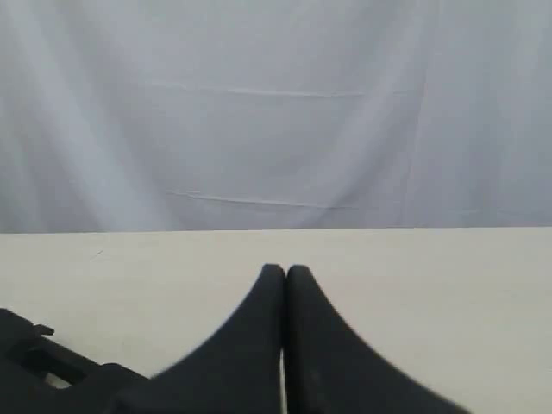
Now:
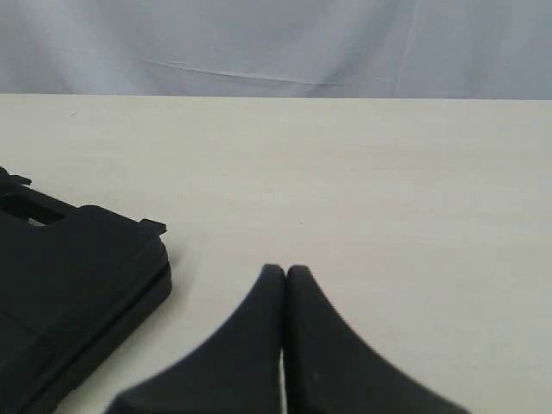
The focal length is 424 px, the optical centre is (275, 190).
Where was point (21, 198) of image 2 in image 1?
[45, 353]
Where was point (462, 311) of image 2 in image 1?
out of view
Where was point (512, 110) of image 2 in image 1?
[518, 239]
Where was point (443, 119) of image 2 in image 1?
[451, 250]
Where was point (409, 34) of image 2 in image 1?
[410, 162]
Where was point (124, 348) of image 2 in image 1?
out of view
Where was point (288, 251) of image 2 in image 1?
hidden
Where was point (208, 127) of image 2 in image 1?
[224, 263]
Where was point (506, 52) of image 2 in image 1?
[505, 176]
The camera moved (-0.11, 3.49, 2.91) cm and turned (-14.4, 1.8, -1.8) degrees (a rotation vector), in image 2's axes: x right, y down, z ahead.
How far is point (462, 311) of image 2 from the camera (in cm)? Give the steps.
In image 1: out of view, so can't triangulate
Depth by eye ~ 32.0 cm
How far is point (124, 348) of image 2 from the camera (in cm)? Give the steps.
In image 1: out of view, so can't triangulate
Depth by eye ~ 30.3 cm
